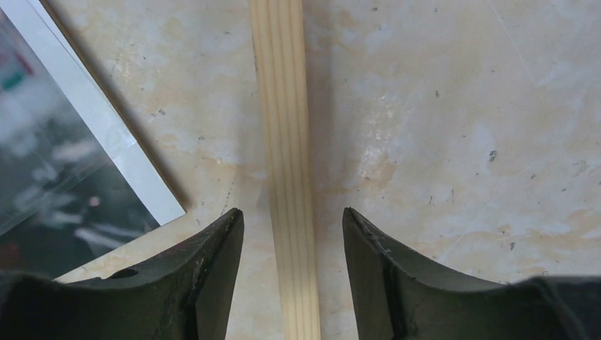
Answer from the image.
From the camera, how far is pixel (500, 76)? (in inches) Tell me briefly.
The depth of pixel (500, 76) is 5.6 in.

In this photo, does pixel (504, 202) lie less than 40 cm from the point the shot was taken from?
yes

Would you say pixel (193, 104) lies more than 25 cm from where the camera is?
no

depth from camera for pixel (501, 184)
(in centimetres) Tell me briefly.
The z-distance from the camera to pixel (501, 184) is 15.9 cm.

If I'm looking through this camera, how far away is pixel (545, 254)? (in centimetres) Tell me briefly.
The depth of pixel (545, 254) is 17.3 cm.

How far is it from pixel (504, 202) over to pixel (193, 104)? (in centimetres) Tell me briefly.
Taking depth into account, pixel (504, 202) and pixel (193, 104) are 16.9 cm apart.

